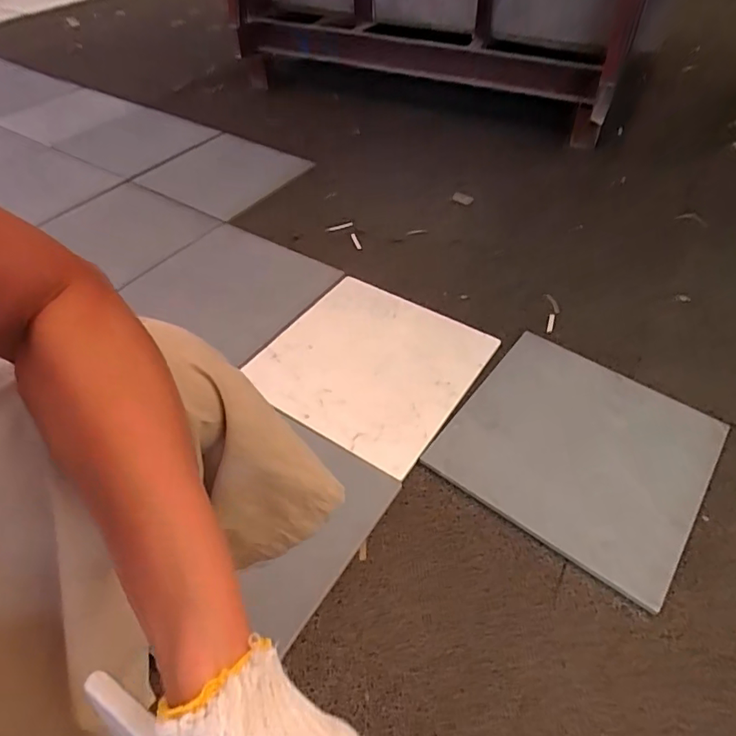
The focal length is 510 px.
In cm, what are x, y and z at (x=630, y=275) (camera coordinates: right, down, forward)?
(50.0, -17.6, 96.6)

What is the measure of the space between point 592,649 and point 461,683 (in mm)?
142

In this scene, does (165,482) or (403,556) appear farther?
(403,556)

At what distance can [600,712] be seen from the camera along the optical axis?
486 millimetres

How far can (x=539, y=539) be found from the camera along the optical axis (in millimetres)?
603

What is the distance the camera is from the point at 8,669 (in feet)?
0.990

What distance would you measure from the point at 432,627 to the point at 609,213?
0.941 m

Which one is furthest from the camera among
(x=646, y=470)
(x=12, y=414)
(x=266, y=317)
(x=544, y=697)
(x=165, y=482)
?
(x=266, y=317)

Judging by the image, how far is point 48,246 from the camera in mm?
248

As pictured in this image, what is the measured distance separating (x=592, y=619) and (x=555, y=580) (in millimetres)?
51

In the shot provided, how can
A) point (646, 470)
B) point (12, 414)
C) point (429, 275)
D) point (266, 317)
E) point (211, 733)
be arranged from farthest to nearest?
point (429, 275) → point (266, 317) → point (646, 470) → point (12, 414) → point (211, 733)

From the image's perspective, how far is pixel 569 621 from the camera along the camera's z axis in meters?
0.541

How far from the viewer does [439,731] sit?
1.567 feet

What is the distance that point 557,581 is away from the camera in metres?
0.569

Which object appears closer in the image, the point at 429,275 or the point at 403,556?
the point at 403,556

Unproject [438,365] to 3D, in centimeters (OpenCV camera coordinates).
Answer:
(10.9, -0.3, 78.4)

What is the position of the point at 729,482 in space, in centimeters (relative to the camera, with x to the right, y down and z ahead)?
(46.4, 14.7, 65.3)

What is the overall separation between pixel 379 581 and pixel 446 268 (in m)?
0.648

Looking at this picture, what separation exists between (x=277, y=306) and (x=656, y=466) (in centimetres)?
62.3

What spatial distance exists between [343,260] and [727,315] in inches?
28.21

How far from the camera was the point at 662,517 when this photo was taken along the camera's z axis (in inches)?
24.38

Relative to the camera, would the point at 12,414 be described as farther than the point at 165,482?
Yes

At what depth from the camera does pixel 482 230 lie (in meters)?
1.057
